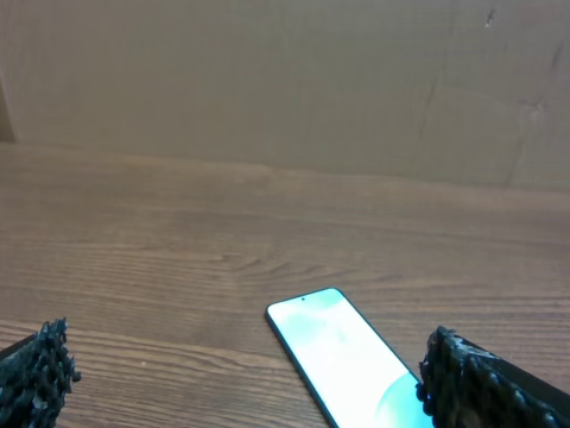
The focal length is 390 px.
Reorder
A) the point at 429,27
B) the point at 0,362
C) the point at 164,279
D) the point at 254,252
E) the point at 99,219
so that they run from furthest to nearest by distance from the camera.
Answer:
the point at 429,27
the point at 99,219
the point at 254,252
the point at 164,279
the point at 0,362

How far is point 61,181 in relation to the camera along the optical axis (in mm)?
523

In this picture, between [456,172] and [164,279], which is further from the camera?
[456,172]

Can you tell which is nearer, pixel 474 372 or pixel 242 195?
pixel 474 372

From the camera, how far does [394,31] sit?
0.528 m

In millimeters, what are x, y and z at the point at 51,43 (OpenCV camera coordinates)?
(-349, -255, 545)

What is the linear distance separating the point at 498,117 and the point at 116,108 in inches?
22.54

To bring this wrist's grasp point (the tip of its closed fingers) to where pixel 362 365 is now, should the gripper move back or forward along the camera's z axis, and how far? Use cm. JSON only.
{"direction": "forward", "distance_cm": 19.8}

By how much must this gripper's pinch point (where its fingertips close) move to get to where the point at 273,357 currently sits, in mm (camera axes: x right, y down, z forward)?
(0, 77, 203)

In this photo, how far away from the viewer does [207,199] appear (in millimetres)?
510

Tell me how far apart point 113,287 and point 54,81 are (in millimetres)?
410

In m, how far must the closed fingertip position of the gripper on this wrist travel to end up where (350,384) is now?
0.210

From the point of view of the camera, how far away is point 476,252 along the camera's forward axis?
0.453m

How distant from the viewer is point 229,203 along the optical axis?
505 millimetres

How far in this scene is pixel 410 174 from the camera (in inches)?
24.61

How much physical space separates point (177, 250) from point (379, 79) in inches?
14.59

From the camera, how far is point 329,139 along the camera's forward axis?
23.78 inches

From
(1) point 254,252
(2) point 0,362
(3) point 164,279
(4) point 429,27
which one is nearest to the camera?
(2) point 0,362

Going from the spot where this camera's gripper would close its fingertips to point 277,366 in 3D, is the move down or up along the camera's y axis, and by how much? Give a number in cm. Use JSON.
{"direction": "down", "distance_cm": 8.1}

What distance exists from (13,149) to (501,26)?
0.757m

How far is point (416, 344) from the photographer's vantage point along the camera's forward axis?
325 millimetres

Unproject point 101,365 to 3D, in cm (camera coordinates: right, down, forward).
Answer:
(-13.6, 11.3, 27.4)

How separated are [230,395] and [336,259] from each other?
19.3 centimetres

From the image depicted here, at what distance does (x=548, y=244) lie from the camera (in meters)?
0.482

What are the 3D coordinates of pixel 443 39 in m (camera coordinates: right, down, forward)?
(0.210, -0.232, 0.532)

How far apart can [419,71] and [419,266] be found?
289mm
